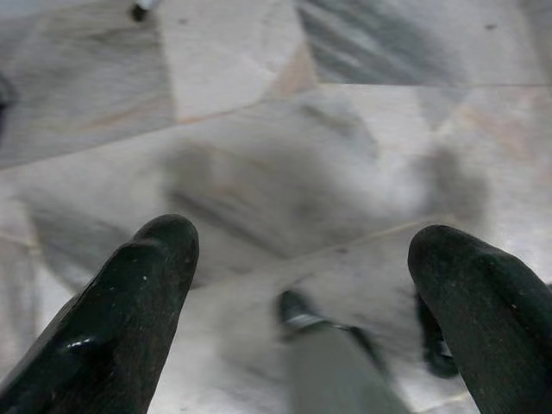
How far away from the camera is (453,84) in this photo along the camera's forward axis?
75.8 centimetres

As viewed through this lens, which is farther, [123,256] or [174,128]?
[174,128]

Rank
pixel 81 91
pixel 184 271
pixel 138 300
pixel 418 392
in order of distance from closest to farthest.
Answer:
pixel 138 300 → pixel 184 271 → pixel 418 392 → pixel 81 91

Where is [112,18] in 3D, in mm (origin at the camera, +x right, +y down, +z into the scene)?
(-380, -415, 794)

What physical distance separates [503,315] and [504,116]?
2.739 feet

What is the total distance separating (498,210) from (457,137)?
0.16m

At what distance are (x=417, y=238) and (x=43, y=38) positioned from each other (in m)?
1.03

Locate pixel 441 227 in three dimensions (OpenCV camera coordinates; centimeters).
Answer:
(4.2, 0.7, 9.2)

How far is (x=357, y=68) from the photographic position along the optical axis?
2.375ft

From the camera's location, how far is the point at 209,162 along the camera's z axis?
2.185 ft

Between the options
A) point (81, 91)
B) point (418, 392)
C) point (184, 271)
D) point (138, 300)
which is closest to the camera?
point (138, 300)

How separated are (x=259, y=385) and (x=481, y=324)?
603 millimetres

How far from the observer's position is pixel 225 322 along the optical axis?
0.61 m

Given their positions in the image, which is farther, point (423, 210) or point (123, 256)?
point (423, 210)

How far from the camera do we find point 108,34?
78.9cm

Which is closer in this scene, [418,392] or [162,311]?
[162,311]

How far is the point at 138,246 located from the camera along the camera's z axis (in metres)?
0.07

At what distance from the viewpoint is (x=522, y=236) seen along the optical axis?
0.67 m

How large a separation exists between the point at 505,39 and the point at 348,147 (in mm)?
493

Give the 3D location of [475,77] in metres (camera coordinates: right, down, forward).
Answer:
(0.432, -0.276, 0.776)

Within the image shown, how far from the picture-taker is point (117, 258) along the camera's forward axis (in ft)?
0.23

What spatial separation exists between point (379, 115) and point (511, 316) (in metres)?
0.69

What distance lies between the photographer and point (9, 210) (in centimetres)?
64.0
